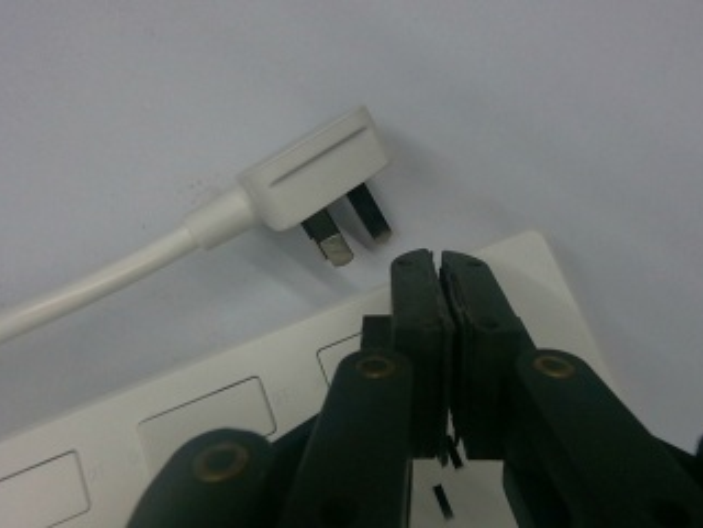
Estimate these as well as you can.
1. What depth does the camera see the white flat plug at 317,168 at (cm)?
Depth: 11.4 cm.
2. The spot at 545,375 is how far from the camera (cm)?
I'd say 6.5 cm.
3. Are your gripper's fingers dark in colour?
Yes, your gripper's fingers are black.
4. Work out how far the spot at 552,95 is from the camera's viewpoint. (in cm)
It's 15.0 cm away.
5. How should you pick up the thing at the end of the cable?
Grip it by its solid white body rather than pulling on the cable or squeezing the prongs.
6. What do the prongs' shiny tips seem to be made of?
Metal.
7. how far away is the spot at 367,210 from the camera in this shot
(in cm)
Approximately 13.6 cm.
